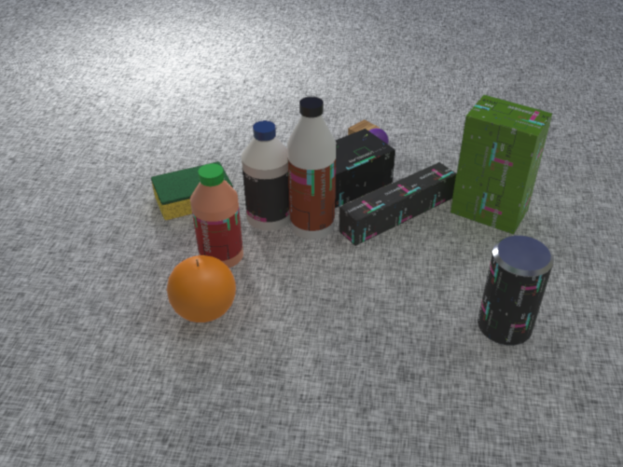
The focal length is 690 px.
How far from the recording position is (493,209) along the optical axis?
0.955 m

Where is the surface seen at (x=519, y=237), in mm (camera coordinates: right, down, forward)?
(235, 4, 772)

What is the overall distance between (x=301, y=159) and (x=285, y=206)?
0.103 meters

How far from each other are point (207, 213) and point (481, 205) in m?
0.382

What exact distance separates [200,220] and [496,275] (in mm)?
365

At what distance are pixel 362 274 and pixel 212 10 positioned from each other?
89.4cm

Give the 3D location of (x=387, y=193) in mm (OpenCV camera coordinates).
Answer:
(106, -56, 961)

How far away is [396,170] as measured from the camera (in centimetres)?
108.3

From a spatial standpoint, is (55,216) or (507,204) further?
(55,216)

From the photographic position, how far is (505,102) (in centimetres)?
92.0

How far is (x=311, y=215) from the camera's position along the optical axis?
3.054ft

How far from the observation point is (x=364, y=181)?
3.329 feet

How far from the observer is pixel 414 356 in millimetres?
798

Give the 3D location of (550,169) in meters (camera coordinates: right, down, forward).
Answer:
(0.378, -0.102, 1.083)

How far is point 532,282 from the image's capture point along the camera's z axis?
0.737m

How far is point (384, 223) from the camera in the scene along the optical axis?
957mm

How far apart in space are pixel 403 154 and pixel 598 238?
1.078 ft

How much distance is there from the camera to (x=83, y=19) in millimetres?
1517

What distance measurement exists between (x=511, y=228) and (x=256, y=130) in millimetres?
378
